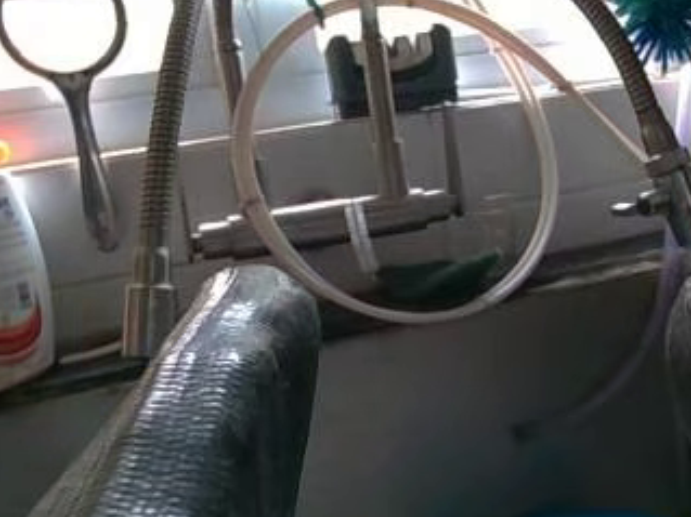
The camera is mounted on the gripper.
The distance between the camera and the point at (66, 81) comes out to 59.0 centimeters.
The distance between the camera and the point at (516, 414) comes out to 61.6 centimeters.
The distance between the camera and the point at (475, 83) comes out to 65.6 centimeters.
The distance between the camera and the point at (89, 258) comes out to 60.4 centimeters.
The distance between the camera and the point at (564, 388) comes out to 62.4 centimeters.
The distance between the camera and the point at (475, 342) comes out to 60.3 centimeters.
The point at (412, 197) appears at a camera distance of 59.6 centimeters.
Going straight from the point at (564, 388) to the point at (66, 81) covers 40.9 centimeters.
